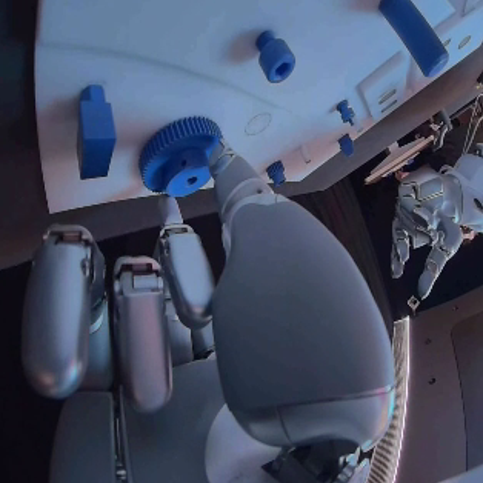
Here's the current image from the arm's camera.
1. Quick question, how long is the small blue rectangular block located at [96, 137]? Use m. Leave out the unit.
0.031
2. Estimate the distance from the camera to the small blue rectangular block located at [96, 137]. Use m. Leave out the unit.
0.061
